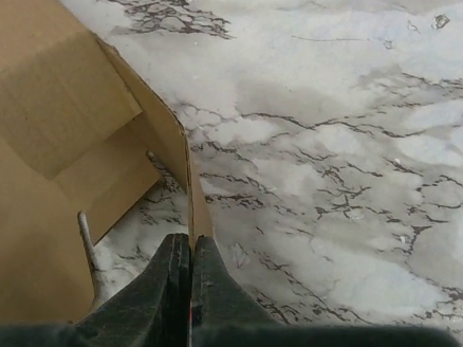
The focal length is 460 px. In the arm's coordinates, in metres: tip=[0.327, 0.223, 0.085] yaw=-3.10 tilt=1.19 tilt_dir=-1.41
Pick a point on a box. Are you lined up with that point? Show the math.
Box: at (0, 109)
Spot straight below the gripper: (243, 270)
Error right in the picture ≈ -0.063 m
Error up in the picture ≈ 0.047 m
Picture right, in the arm's axes = (cos(yaw), sin(yaw)) = (cos(-3.10), sin(-3.10)) = (-0.999, -0.042)
Picture up, in the arm's axes = (-sin(yaw), cos(yaw)) = (0.042, -0.999)
Move = error right × picture right + error up × picture up = -0.063 × (-0.999, -0.042) + 0.047 × (0.042, -0.999) = (0.065, -0.044) m
Goal = tip + move = (0.327, 0.223) + (0.065, -0.044) = (0.392, 0.179) m
Length of the move = √(0.065² + (-0.044)²) = 0.078 m
Lined up (within 0.02 m)? 0.078 ≥ 0.02, so no
